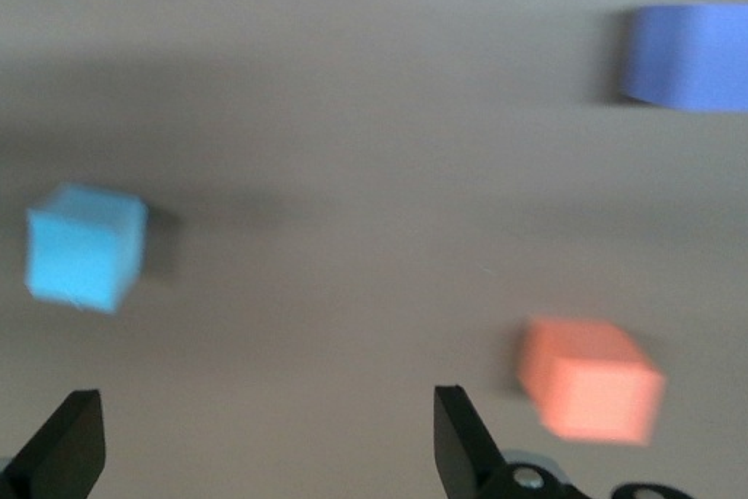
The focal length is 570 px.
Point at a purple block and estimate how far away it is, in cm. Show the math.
Location: (700, 57)
Opposite edges: (692, 5), (692, 111)
Size in pixels = 111 - 5 = 106 px
Actual size ≈ 6.0 cm
Distance from the camera = focal length · actual size / size in pixels = 570 · 6.0 / 106 = 32.3 cm
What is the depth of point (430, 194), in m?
0.414
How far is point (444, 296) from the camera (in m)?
0.440
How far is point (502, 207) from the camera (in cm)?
41.4
